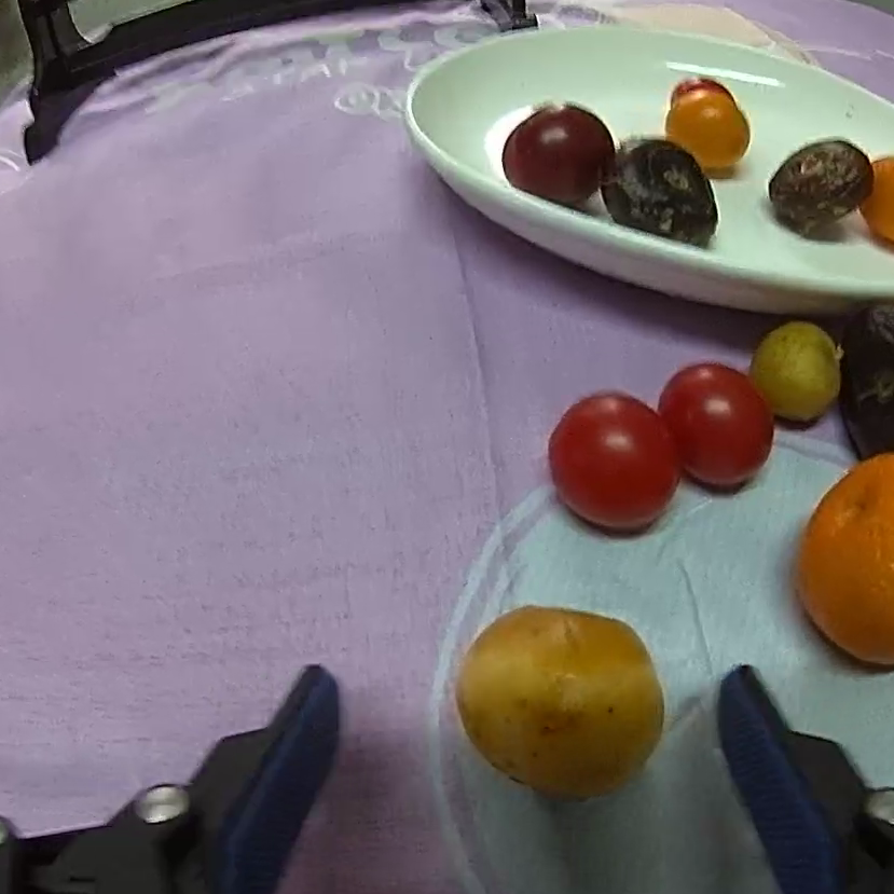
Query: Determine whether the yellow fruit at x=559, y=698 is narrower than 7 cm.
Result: yes
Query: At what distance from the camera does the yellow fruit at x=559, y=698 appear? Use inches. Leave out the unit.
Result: 4.0
